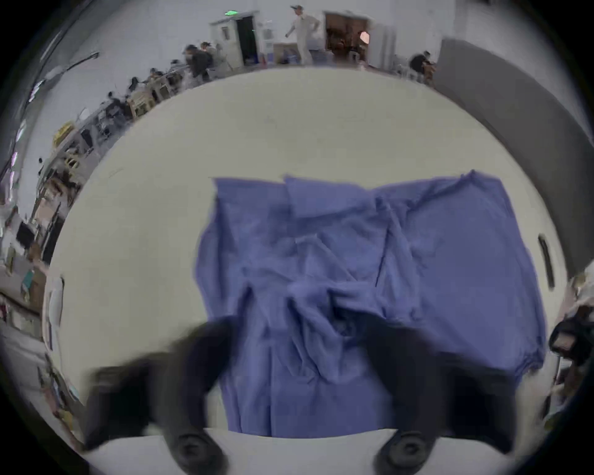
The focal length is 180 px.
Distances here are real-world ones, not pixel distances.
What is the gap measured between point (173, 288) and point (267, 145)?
354mm

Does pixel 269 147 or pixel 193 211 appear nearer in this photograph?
pixel 193 211

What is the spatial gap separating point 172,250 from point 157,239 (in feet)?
0.137

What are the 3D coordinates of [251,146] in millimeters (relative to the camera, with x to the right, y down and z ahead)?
(-109, -216, 372)

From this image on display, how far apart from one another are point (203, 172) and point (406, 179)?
1.476 ft

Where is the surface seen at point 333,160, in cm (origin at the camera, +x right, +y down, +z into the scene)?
(7.9, -16.9, 35.7)

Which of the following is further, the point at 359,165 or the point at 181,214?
the point at 359,165

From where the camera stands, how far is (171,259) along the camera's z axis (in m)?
0.217

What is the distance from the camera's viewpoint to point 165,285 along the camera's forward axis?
197mm

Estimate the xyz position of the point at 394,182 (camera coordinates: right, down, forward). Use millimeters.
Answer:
(212, -121, 335)

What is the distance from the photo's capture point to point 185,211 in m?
0.259

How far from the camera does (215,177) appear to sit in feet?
0.995

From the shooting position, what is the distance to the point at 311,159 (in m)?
0.352

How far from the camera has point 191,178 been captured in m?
0.298

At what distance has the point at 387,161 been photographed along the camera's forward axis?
384mm

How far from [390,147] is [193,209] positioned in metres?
0.546

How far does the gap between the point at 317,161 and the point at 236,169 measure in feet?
0.551

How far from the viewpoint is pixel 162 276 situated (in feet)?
0.663

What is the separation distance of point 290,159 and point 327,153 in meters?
0.093

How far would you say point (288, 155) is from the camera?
35.6 cm
